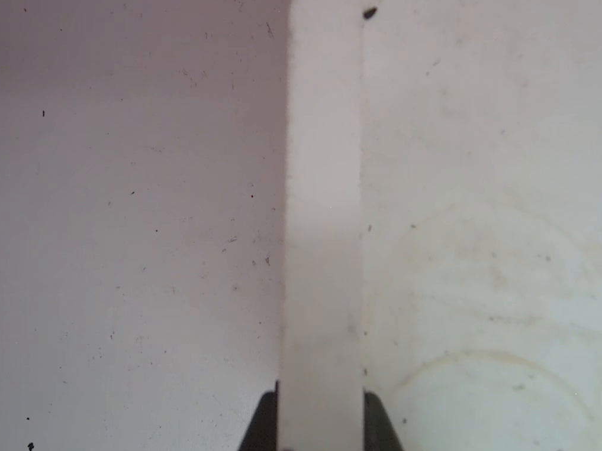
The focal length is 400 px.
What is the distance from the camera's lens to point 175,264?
0.349 metres

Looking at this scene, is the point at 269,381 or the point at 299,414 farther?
the point at 269,381

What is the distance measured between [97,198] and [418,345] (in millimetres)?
324

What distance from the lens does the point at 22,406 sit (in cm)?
35.0

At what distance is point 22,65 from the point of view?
36.8cm

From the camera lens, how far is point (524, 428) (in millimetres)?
113

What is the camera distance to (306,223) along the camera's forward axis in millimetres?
71

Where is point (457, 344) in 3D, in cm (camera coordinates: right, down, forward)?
(4.6, 3.2, 11.7)

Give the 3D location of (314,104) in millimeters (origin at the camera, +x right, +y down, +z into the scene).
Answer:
(3, -21, 72)

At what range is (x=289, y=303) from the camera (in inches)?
2.78

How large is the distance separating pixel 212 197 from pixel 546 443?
29.0 cm

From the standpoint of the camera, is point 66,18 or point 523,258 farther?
point 66,18

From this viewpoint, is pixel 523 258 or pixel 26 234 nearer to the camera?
pixel 523 258

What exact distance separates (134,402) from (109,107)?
0.785 ft

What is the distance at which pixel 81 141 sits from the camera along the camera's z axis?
360 millimetres

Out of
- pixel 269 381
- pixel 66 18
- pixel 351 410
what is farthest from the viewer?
pixel 66 18

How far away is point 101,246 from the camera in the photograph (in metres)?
0.353

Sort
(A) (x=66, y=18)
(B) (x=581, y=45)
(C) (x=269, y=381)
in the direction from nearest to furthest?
(B) (x=581, y=45) → (C) (x=269, y=381) → (A) (x=66, y=18)

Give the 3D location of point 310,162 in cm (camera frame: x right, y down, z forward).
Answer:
(0.2, -1.1, 7.2)

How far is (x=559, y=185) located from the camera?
11.0 centimetres

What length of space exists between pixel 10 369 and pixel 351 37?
404 mm

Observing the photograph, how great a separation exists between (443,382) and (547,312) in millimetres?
35

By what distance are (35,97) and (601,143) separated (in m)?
0.426
